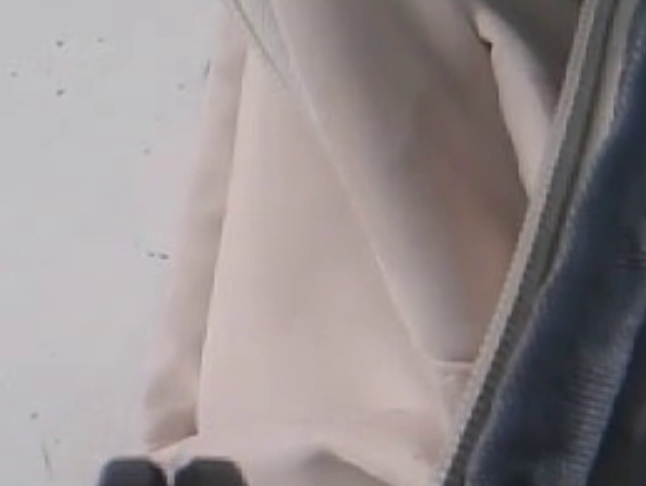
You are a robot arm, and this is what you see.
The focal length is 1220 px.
| depth order pixel 46,98 vs pixel 432,170 - farther | pixel 46,98 |
| pixel 1,310 to pixel 520,160 straight line | 16.1 cm |
| nearer of pixel 125,302 and pixel 520,160 | pixel 520,160 |
